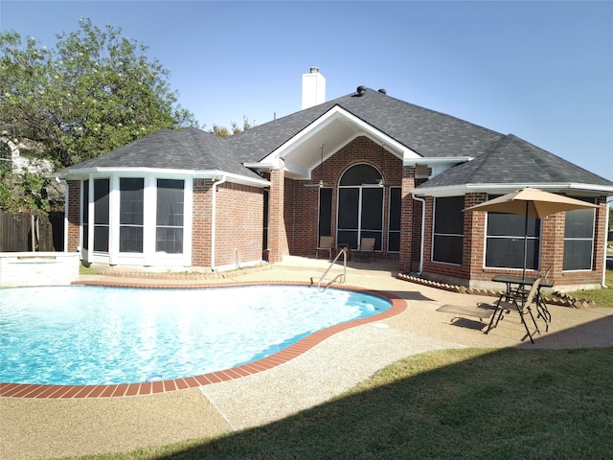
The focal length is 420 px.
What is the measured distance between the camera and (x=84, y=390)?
463cm

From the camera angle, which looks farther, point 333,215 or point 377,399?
point 333,215

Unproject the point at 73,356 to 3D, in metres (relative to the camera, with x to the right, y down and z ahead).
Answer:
(-3.83, 2.07, 6.93)

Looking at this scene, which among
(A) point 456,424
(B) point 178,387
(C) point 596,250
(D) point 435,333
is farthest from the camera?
(C) point 596,250

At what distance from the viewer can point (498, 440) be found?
3.57 meters

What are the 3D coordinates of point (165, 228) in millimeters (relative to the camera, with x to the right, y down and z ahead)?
(-4583, -47, 13680)

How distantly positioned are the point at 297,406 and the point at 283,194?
1303cm

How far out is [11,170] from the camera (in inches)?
808

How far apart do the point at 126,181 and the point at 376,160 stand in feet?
33.7

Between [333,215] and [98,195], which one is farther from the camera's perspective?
[333,215]

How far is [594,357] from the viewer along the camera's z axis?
6.05 meters

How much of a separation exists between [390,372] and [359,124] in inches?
471

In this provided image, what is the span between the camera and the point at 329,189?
19359 mm

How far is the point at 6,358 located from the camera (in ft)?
22.0

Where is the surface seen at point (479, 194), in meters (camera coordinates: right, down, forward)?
(4.93, -1.02, 12.02)

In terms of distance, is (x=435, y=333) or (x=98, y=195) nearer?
(x=435, y=333)

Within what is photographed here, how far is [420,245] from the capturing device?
1491cm

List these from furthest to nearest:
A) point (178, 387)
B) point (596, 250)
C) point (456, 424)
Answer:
1. point (596, 250)
2. point (178, 387)
3. point (456, 424)

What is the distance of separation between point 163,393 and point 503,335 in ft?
18.7

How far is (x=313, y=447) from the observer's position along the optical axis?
347 cm

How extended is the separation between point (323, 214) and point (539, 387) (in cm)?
1495

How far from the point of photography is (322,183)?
18.2 meters

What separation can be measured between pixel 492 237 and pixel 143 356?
376 inches
